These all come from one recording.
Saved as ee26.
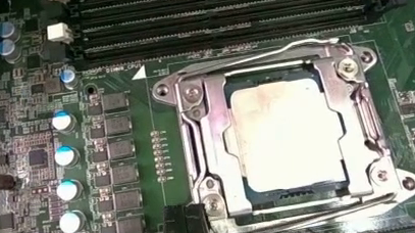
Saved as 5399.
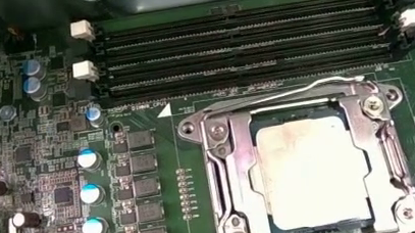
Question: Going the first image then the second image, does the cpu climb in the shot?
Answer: No.

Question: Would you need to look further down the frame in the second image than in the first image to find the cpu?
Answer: Yes.

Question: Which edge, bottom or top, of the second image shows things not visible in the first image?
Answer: Top.

